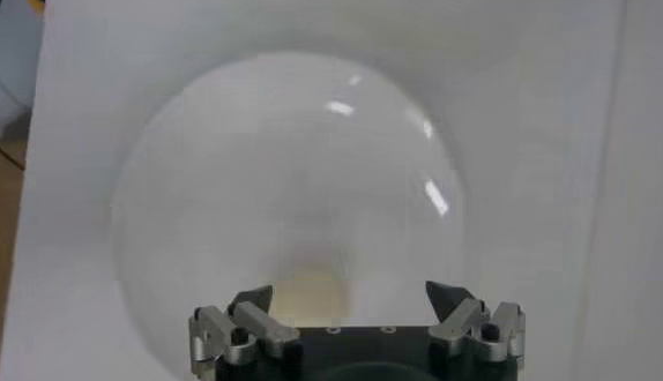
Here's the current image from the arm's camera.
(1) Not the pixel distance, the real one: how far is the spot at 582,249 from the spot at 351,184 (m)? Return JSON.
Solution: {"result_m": 0.316}
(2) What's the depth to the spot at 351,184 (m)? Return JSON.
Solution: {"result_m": 0.361}
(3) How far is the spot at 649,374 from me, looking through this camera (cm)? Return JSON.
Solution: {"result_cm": 49.7}
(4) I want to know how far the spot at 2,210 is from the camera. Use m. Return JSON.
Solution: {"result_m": 0.943}
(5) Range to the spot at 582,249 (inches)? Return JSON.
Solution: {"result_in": 18.1}
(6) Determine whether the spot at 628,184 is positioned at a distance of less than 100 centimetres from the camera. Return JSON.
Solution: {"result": true}
